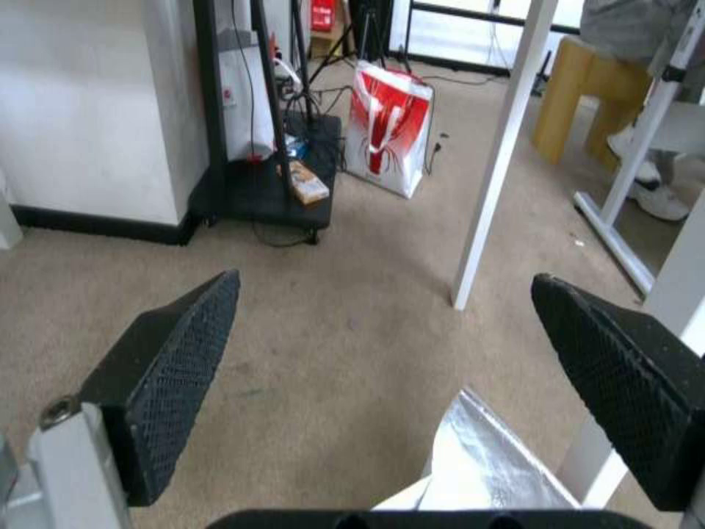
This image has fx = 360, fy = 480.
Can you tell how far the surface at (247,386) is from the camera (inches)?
29.9

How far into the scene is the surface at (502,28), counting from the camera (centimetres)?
260.3

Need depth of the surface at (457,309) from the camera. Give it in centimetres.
99.0

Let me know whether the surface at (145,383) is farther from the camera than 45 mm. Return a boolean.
true

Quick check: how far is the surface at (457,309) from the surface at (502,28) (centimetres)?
229.5

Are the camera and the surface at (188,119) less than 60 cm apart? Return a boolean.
false

